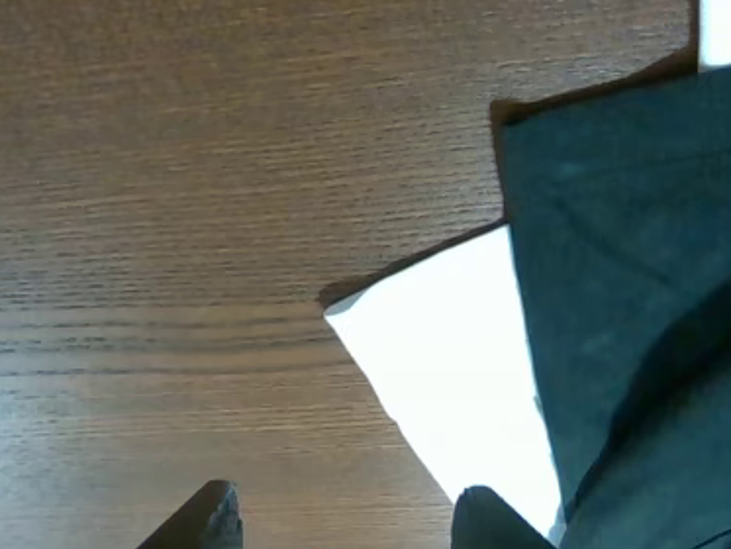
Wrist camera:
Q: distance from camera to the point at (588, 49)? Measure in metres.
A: 0.17 m.
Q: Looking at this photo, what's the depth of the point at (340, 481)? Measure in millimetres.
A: 251 mm.
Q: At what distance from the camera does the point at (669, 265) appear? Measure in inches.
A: 8 in.
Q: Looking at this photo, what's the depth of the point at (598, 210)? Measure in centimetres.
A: 19 cm.
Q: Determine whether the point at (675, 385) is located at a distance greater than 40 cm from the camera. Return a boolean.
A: False
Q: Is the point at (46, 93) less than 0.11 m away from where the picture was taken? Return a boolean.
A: False
